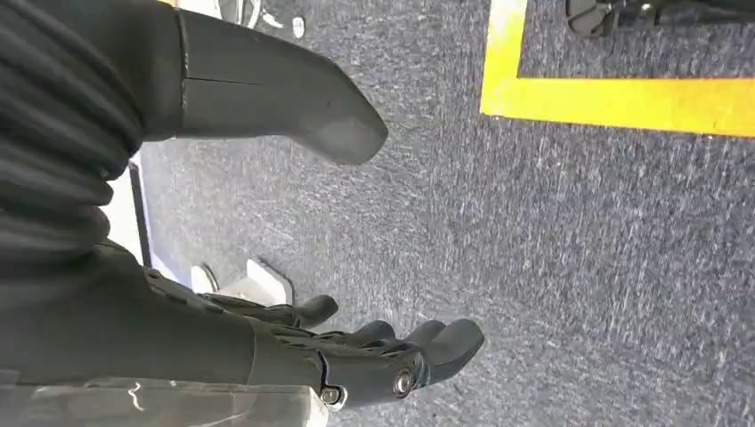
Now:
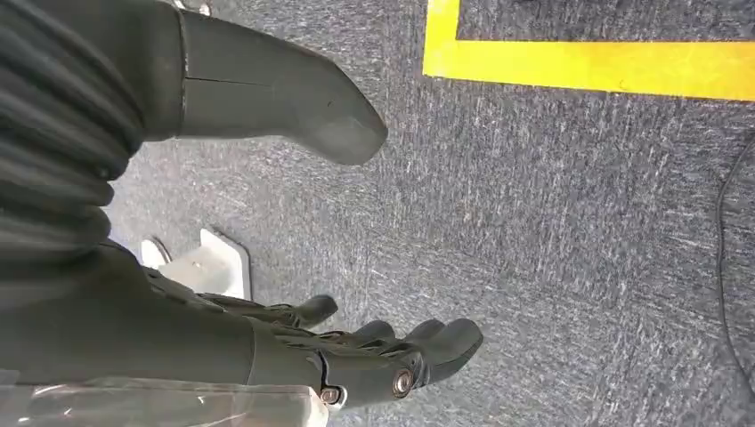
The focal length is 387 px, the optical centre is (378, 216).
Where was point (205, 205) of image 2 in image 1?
[253, 236]
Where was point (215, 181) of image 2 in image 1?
[264, 212]
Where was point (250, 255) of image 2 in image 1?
[294, 289]
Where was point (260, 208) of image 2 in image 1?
[306, 242]
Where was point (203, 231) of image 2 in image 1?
[249, 261]
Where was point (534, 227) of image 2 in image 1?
[606, 280]
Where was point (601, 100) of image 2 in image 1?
[690, 143]
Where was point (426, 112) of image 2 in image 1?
[482, 151]
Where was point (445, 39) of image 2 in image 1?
[505, 77]
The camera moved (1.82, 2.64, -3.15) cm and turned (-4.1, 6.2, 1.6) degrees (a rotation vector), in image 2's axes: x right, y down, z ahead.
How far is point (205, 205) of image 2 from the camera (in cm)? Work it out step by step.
Same point in image 1: (253, 236)
Lens distortion: small
Without the rotation = (253, 236) rotated by (4.1, -6.2, -1.6) degrees = (205, 213)
Shift in y = 213 - 205 = 8 px, too small to triangulate
Depth by eye ~ 134.5 cm
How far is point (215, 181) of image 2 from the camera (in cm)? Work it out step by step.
Same point in image 1: (264, 212)
Lens distortion: small
Without the rotation = (264, 212) rotated by (4.1, -6.2, -1.6) degrees = (216, 187)
Shift in y = 187 - 181 = 6 px, too small to triangulate
Depth by eye ~ 125.4 cm
